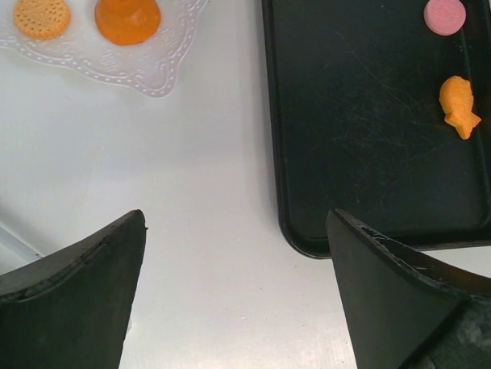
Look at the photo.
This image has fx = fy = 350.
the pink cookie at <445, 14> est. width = 4.5cm
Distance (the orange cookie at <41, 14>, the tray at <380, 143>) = 34.9cm
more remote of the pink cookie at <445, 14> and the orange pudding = the pink cookie
